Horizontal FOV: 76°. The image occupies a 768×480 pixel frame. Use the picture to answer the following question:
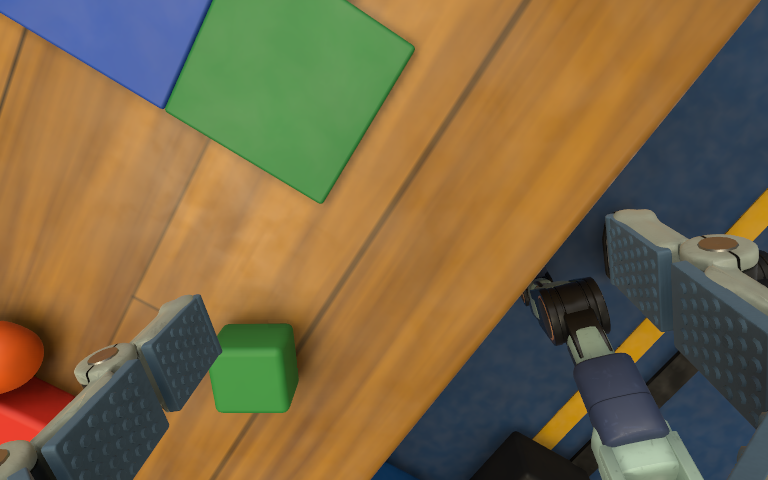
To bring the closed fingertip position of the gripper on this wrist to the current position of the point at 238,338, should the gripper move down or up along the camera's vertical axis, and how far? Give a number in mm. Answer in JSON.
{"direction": "down", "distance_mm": 61}

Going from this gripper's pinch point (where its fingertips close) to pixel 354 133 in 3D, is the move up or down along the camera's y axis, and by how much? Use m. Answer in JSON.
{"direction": "up", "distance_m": 0.092}

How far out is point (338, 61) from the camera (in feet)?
1.088

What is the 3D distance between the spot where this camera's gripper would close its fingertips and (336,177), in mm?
204

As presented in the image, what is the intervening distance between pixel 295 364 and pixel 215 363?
0.066 m

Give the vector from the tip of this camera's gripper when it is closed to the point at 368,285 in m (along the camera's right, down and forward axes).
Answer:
(-0.018, 0.020, 0.225)

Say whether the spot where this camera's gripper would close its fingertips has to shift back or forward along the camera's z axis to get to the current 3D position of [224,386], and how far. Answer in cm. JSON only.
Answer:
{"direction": "forward", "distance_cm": 21.0}

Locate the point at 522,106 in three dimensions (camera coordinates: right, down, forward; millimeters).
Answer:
(96, -93, 342)

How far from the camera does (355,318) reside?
0.405 metres

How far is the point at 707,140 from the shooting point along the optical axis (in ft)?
3.849

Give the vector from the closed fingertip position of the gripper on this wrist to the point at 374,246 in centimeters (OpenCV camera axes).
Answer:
(-1.3, -1.1, 21.3)

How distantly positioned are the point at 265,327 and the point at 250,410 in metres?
0.065

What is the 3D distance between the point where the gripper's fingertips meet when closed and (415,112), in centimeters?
20.7

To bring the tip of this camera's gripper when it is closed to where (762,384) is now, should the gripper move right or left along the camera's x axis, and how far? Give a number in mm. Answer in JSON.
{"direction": "right", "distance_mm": 66}

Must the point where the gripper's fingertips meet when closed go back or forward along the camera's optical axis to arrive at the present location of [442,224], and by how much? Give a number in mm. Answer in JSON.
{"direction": "forward", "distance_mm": 205}

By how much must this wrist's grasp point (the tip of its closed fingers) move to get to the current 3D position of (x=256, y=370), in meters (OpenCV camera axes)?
(-0.102, 0.083, 0.204)

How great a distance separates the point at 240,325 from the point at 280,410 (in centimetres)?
7.6

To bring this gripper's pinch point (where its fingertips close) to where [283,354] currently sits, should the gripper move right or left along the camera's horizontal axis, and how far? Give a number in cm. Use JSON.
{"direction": "left", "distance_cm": 8.2}

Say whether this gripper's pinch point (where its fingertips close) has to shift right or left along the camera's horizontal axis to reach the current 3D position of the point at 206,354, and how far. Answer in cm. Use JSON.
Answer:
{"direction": "left", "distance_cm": 6.7}

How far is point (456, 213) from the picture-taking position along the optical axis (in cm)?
37.1
